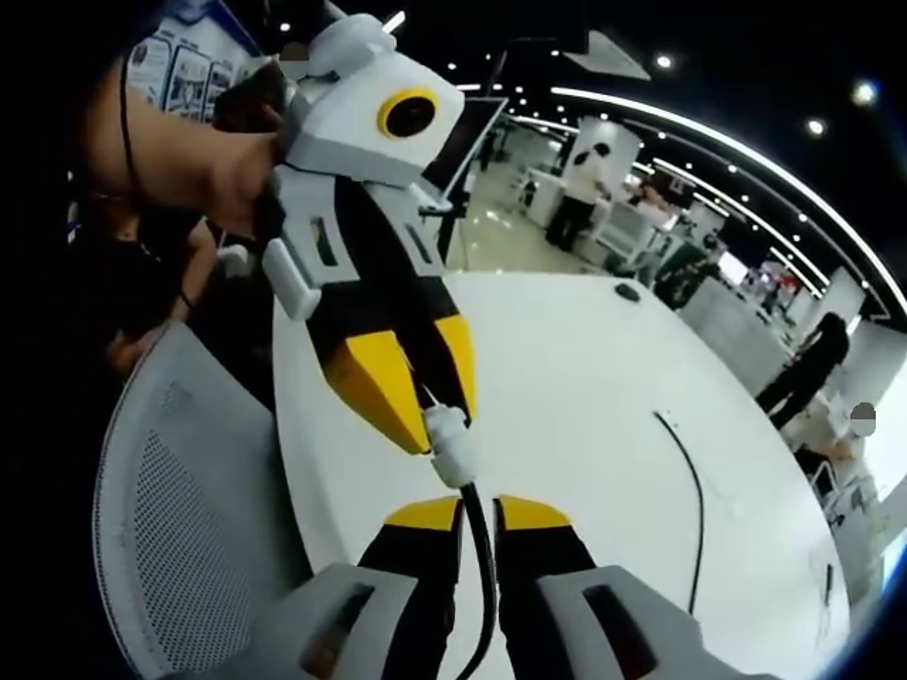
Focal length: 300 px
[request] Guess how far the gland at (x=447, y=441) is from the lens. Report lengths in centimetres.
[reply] The camera is 10 centimetres from the gland at (x=447, y=441).
